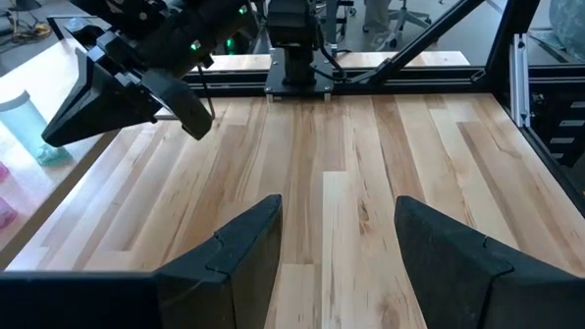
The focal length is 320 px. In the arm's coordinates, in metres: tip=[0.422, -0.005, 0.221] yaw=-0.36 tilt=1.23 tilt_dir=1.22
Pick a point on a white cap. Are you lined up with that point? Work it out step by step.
White cap: at (18, 100)
Spot straight below the gripper: below the picture
Gap right in the picture ~ -0.230 m
Gap up in the picture ~ 0.130 m
Picture right, in the arm's axes = (cos(yaw), sin(yaw)) = (cos(-0.36), sin(-0.36)) = (0.936, -0.352)
Picture up, in the arm's axes = (-sin(yaw), cos(yaw)) = (0.352, 0.936)
Move = gap right * picture right + gap up * picture up = -0.230 * (0.936, -0.352) + 0.130 * (0.352, 0.936) = (-0.170, 0.203) m
Goal = tip + move = (0.422, -0.005) + (-0.170, 0.203) = (0.252, 0.198) m
Distance to move = sqrt((-0.170)**2 + 0.203**2) = 0.265 m
Lined up (within 0.02 m)? 0.265 >= 0.02, so no
